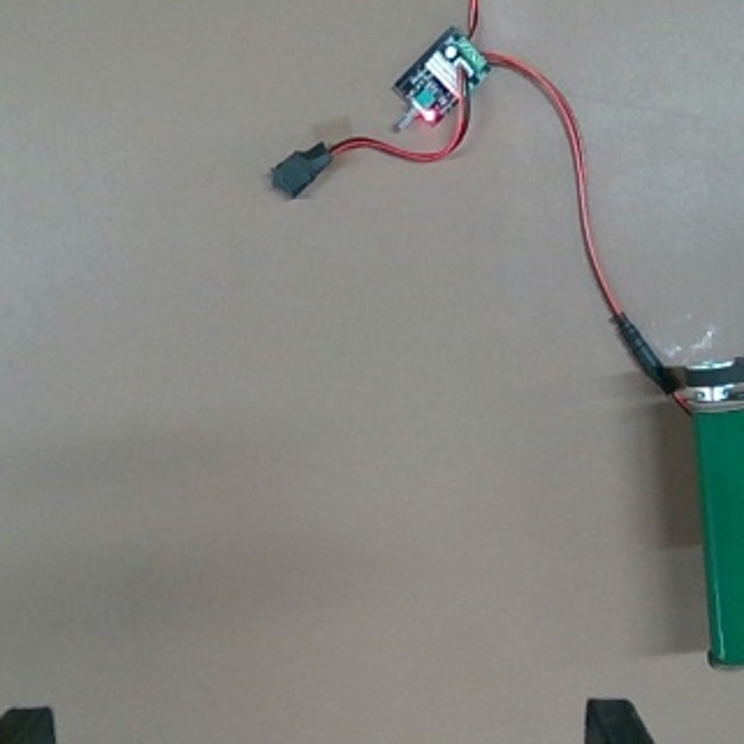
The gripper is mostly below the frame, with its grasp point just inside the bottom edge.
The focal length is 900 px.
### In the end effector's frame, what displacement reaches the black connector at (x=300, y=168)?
Left 4.1 cm, up 16.0 cm, forward 39.8 cm

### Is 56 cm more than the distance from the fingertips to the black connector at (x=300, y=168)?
Yes

